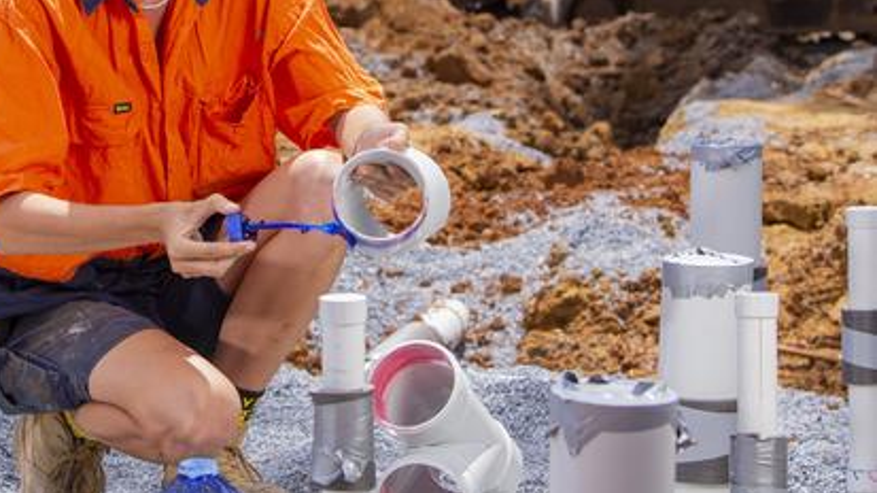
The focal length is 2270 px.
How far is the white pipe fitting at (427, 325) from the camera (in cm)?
569.3
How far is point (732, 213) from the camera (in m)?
4.441
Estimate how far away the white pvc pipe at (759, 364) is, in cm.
330.9
